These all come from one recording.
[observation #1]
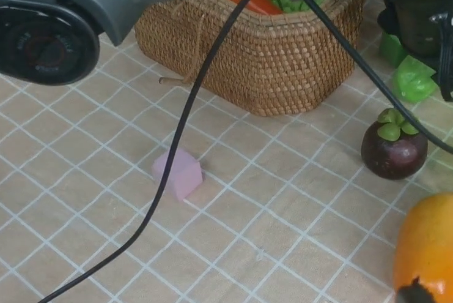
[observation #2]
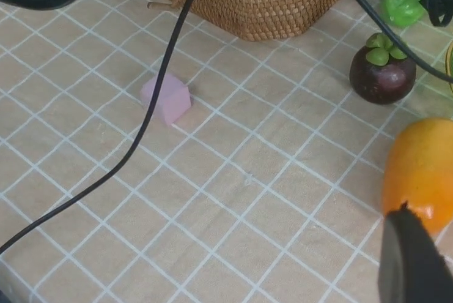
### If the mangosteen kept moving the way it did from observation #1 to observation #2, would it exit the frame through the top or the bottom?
The top.

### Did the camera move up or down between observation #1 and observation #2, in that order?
Down.

